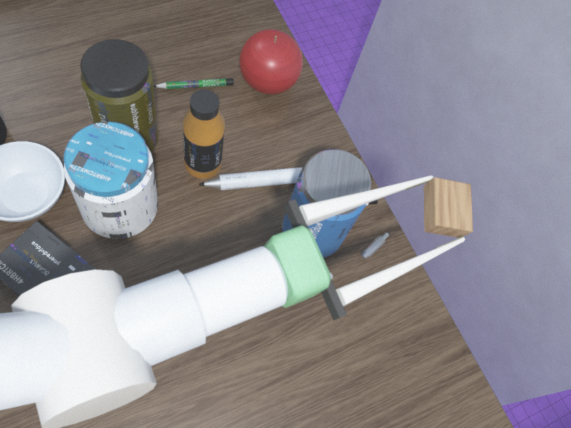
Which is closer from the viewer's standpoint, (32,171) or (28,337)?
(28,337)

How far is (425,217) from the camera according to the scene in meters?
0.46

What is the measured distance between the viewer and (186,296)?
0.35 meters

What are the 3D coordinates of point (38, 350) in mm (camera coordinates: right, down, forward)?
(-133, 74, 306)

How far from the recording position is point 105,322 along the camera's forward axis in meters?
0.33

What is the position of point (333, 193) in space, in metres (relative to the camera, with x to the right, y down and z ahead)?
(0.047, -0.020, 0.550)

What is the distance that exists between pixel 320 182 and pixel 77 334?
0.962 ft

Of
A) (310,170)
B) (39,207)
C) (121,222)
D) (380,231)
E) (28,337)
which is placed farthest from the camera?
(380,231)

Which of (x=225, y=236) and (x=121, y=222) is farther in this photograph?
(x=225, y=236)

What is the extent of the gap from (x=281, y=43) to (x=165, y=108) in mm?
167

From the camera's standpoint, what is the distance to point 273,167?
2.317ft

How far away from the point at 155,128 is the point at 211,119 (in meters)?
0.10

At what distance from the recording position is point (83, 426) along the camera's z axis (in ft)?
1.82

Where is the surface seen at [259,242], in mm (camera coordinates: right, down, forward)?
(-30, 34, 661)

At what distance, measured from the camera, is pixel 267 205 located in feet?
2.24

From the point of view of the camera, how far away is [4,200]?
2.079 ft

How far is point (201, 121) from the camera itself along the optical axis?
59.1 cm

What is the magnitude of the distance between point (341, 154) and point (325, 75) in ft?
4.30

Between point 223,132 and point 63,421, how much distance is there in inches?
14.19

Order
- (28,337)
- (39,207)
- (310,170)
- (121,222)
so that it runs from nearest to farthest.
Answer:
(28,337), (310,170), (121,222), (39,207)

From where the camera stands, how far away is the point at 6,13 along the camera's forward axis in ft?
2.45

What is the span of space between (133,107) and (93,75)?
4.9cm

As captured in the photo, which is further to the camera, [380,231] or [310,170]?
[380,231]
